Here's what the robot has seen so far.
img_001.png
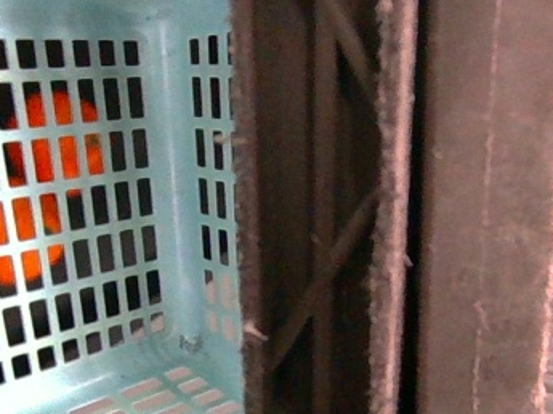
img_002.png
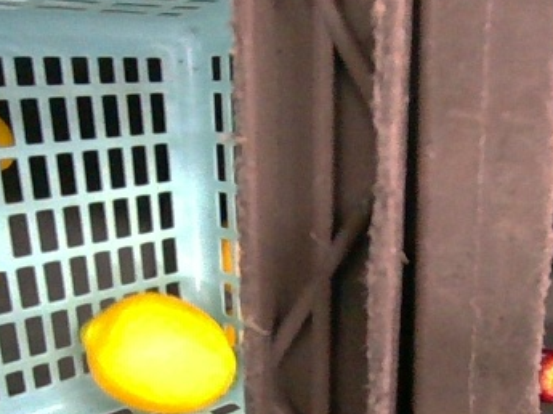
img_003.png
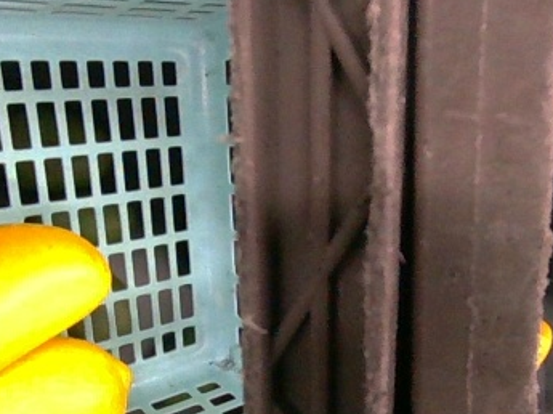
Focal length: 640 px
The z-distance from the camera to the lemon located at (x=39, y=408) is 26.7 cm.
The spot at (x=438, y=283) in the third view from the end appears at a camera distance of 7.2 cm.
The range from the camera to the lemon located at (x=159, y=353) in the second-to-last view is 32.5 cm.
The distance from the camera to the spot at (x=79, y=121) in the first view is 34.5 cm.
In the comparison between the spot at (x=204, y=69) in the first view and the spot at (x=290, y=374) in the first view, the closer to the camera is the spot at (x=290, y=374) in the first view.
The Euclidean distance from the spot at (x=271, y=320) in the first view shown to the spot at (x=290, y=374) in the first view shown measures 0.7 cm.
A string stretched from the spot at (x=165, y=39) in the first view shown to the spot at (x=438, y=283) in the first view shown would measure 31.7 cm.
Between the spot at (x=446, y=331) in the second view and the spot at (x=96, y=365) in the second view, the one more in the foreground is the spot at (x=446, y=331) in the second view.
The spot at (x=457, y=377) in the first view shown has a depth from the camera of 7.0 cm.
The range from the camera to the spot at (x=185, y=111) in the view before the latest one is 37.1 cm.
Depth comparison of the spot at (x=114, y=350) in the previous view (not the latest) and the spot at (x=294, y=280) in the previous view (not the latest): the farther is the spot at (x=114, y=350) in the previous view (not the latest).
